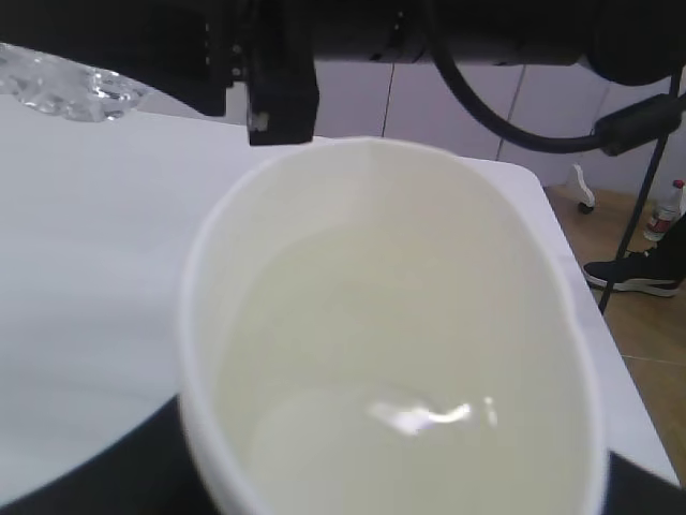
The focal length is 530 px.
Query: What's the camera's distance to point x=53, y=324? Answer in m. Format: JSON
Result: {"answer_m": 0.298}
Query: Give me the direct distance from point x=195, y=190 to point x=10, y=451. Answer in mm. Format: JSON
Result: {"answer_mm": 246}
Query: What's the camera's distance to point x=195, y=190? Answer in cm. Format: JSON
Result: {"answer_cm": 43.9}
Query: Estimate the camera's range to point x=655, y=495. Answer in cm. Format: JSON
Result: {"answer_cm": 6.7}
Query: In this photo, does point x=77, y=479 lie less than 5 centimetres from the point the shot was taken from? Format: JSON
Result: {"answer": false}
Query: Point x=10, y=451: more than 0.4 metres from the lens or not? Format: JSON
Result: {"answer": false}
